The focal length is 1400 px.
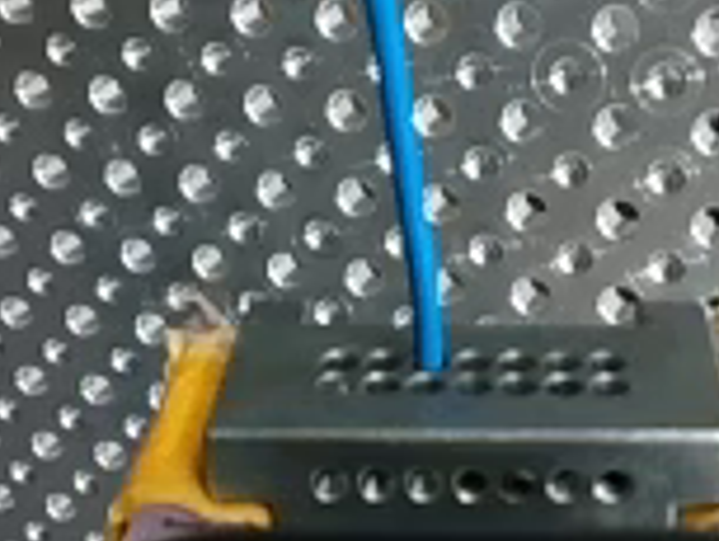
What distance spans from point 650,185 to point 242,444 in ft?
0.61

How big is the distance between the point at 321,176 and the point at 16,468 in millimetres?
144

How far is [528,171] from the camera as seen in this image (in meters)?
0.29

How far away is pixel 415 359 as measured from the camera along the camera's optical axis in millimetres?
122

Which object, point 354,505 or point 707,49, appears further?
point 707,49

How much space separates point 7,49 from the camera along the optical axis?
33.8 cm

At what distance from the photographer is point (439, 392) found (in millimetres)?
118

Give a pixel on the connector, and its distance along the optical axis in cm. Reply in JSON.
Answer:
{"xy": [462, 406], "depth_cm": 11.5}

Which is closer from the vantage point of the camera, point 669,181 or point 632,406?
point 632,406

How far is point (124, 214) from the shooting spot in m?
0.34

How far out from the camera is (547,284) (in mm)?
305

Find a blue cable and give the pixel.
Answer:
(382, 25)

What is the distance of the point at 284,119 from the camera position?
0.32 m

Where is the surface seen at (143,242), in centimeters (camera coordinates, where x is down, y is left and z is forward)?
(-0.7, 5.3, 34.9)

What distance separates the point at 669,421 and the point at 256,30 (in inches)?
8.40

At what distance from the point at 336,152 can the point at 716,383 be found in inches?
8.00

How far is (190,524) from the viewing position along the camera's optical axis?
4.59 inches

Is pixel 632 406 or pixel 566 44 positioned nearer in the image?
pixel 632 406

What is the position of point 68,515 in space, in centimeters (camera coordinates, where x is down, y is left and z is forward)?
(6.9, 8.1, 40.1)
